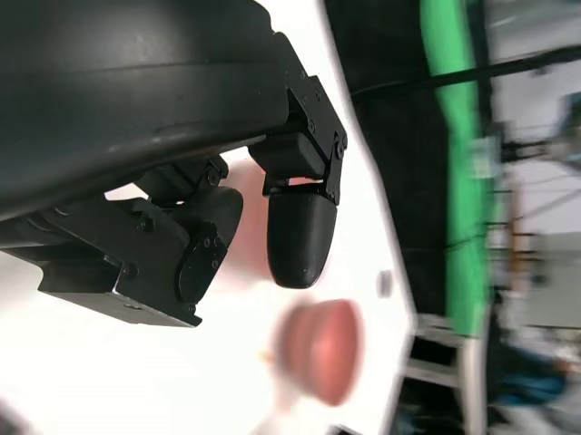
Could you tell me how far apart the blurred round pink plastic bowl located at (322,349) and the glossy white table located at (100,381) really are (meters)?
Answer: 0.215 m
Say how far the spot at (122,251) is from the spot at (188,375). Use meters.
Answer: 0.236 m
depth from camera for the green strip located at (458,136)
Use meters.
Answer: 0.818 m
Range to the spot at (188,375) (meters)?
Answer: 0.281 m
Say the depth of the blurred round pink plastic bowl located at (322,349). Use meters.
Answer: 0.374 m
